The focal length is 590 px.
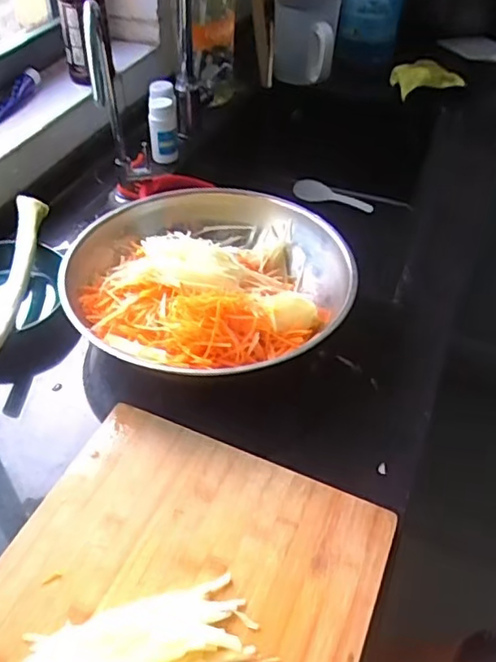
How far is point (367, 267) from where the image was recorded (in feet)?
4.216

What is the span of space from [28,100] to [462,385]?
1.166 meters

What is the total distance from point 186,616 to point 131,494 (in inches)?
4.77

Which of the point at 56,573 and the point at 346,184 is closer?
the point at 56,573

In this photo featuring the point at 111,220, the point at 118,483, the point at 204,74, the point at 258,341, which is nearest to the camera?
the point at 118,483

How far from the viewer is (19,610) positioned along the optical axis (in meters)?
0.418

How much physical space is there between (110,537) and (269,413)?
239 millimetres

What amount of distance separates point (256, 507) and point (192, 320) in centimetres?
19.5

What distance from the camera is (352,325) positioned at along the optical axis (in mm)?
635

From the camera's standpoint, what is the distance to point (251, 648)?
15.76 inches

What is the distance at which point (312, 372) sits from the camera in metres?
0.639

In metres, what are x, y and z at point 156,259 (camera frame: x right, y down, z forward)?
(-0.102, -0.079, 0.651)

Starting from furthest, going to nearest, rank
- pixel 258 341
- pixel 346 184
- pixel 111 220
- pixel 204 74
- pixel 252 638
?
1. pixel 346 184
2. pixel 204 74
3. pixel 111 220
4. pixel 258 341
5. pixel 252 638

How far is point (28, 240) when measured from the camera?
0.701 m

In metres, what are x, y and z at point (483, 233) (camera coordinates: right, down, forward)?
(0.473, -0.197, 1.224)

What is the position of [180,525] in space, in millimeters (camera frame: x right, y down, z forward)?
(-55, 159, 470)

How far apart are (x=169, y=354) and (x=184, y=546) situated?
185 mm

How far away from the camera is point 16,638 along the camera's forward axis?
0.403 m

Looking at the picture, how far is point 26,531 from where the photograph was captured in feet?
1.526

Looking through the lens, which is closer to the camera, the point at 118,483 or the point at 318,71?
the point at 118,483

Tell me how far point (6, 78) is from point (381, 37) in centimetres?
81.0

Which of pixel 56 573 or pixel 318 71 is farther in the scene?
pixel 318 71

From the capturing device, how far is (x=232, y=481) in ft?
1.642
